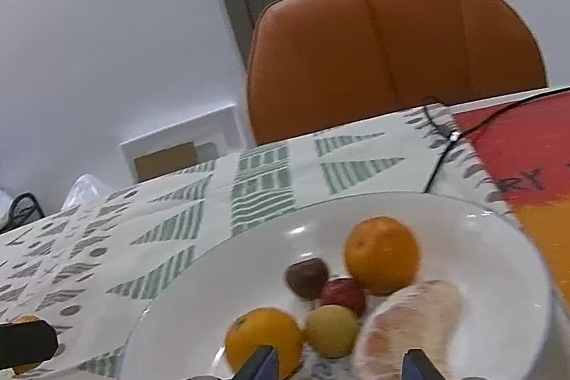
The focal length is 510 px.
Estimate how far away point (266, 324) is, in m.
0.228
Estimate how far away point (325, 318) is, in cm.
23.8
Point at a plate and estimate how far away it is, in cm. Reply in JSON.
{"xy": [494, 237], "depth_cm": 24.8}
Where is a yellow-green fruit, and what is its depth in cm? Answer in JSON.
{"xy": [332, 330], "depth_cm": 23.5}
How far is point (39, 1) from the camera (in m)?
1.479
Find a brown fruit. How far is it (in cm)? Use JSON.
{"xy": [307, 278], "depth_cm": 28.6}
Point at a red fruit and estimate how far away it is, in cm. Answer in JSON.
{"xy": [342, 295], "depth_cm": 26.1}
